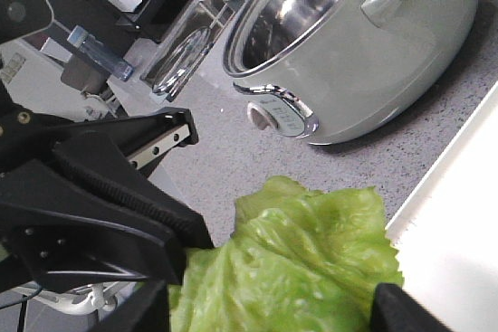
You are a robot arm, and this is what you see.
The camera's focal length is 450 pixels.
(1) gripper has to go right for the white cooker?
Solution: yes
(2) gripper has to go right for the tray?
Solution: yes
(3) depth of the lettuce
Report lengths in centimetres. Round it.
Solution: It's about 13 cm away.
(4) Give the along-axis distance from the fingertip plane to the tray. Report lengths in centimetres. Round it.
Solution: About 18 cm.
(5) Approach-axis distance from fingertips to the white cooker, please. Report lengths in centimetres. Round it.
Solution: 29 cm in the pointing direction.
